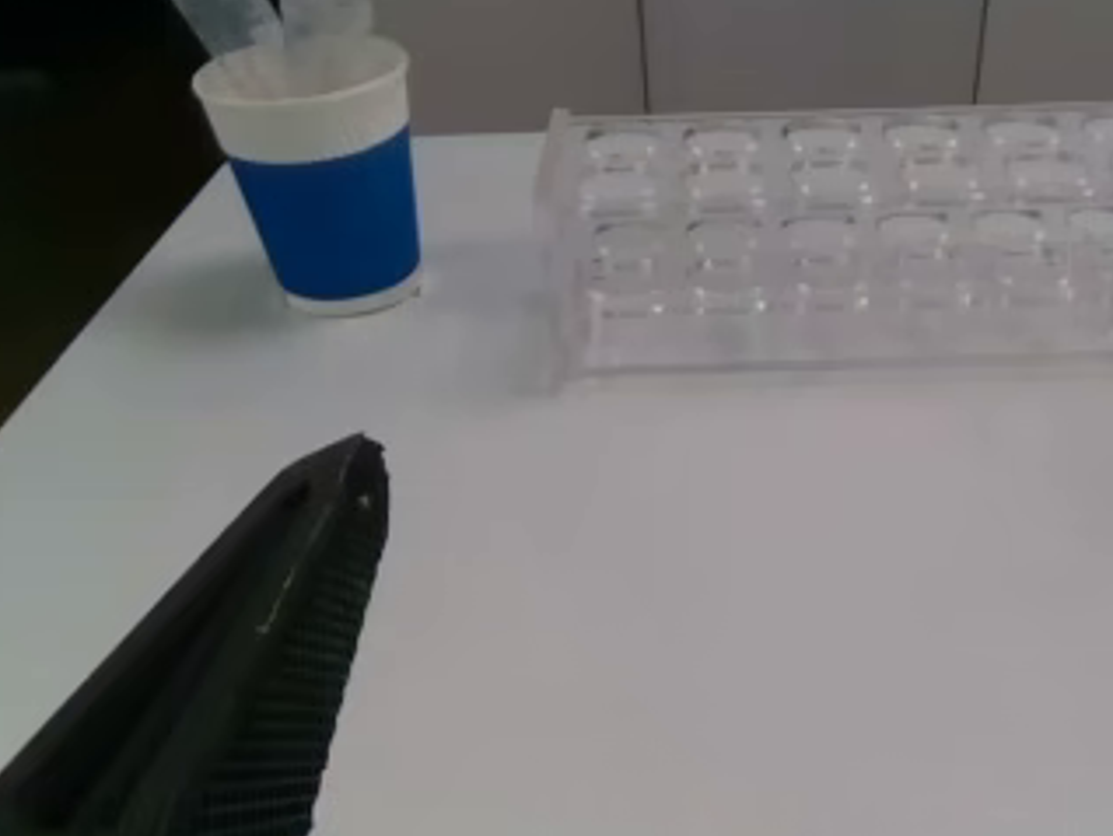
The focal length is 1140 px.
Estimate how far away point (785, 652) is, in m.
0.314
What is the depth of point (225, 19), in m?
0.413
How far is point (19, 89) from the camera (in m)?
2.840
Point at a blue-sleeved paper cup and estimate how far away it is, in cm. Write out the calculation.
Location: (316, 145)
Edge pixels: (238, 188), (412, 171)
Span in the image = sqrt((412 - 238)^2 + (188 - 171)^2) = 175 px
Real span ≈ 6.5 cm
Distance from the camera = focal length * real span / span in the image = 1140 * 6.5 / 175 = 42.3 cm
